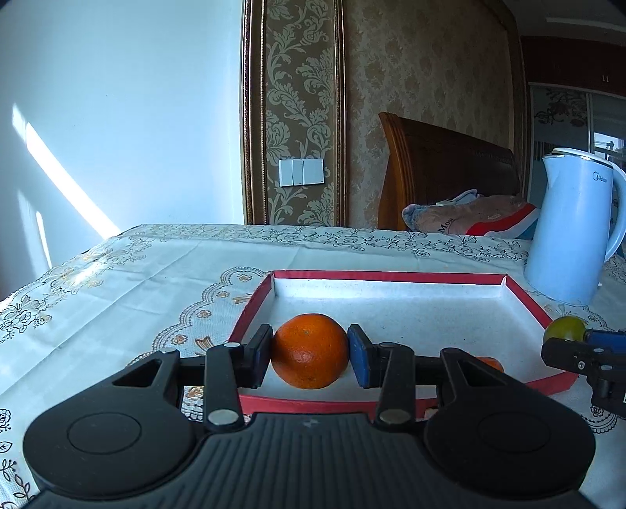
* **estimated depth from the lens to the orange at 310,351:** 5.2 in
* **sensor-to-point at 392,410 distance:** 2.4 in
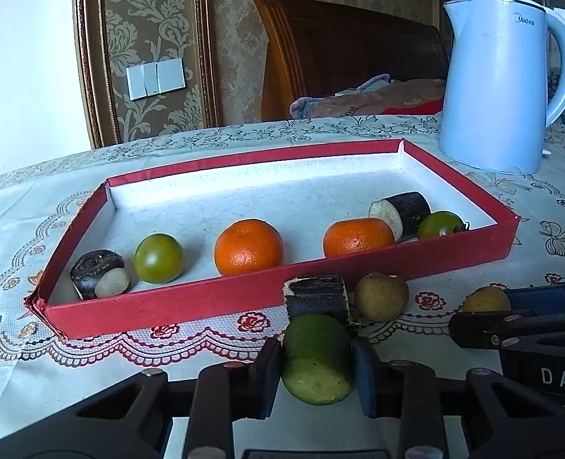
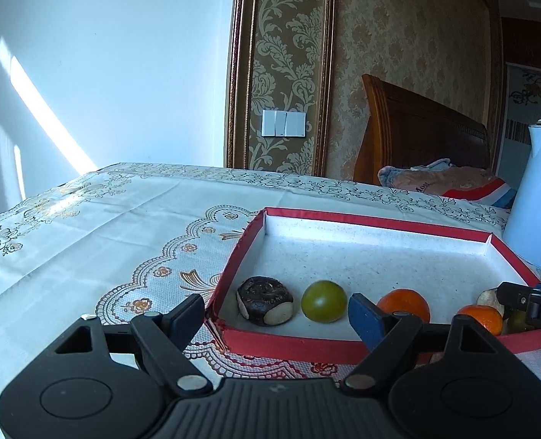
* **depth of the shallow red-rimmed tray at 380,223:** 12.9 in
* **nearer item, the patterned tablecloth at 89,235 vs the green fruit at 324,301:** the green fruit
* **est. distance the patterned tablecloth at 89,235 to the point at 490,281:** 19.7 in
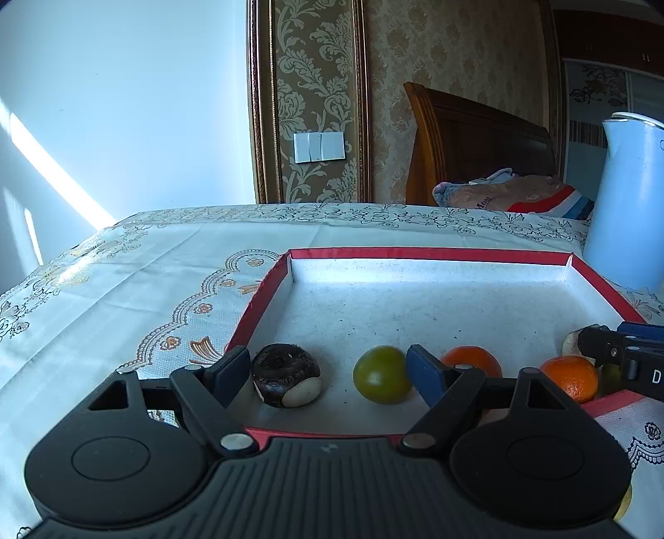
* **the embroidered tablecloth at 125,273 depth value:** 13.5 in
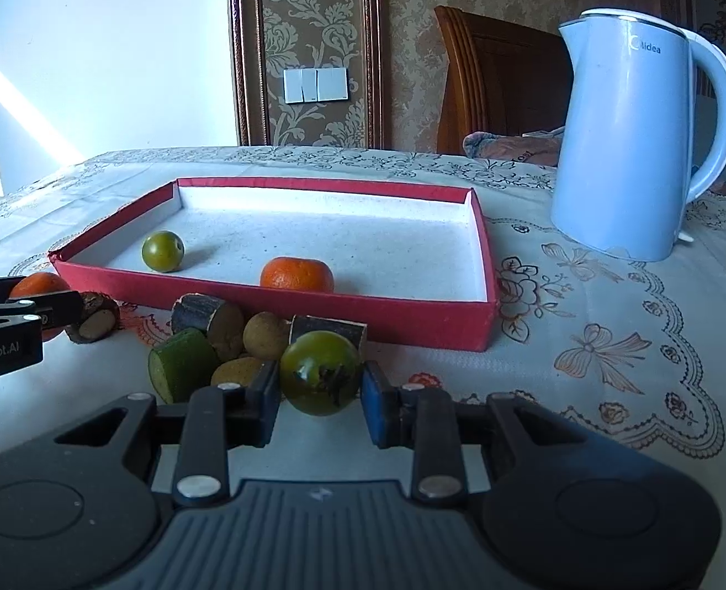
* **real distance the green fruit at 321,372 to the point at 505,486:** 3.3 in
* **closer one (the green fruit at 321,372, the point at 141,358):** the green fruit at 321,372
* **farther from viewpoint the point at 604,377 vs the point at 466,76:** the point at 466,76
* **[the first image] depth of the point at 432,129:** 52.1 in
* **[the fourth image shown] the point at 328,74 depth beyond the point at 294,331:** 22.7 in
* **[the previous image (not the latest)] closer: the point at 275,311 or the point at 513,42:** the point at 275,311
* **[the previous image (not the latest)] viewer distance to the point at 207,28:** 23.7 in
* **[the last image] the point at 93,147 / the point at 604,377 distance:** 44.2 in
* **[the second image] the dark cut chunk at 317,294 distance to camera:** 6.8 in
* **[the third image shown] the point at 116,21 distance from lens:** 24.3 in
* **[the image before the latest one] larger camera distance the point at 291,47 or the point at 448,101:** the point at 448,101
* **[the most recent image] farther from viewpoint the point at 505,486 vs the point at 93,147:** the point at 93,147
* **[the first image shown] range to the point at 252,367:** 4.1 in
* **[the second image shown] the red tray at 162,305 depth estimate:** 7.6 in
